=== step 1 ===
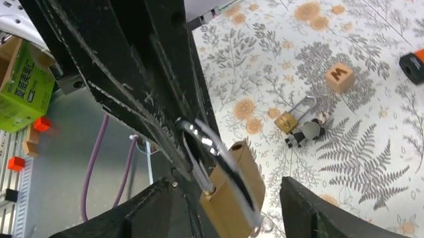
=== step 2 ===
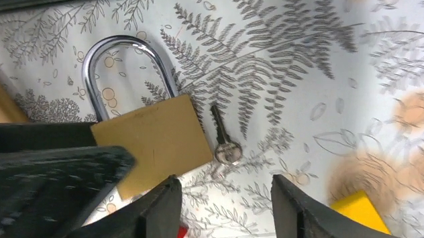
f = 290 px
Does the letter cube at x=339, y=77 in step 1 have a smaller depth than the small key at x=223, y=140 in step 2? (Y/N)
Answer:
N
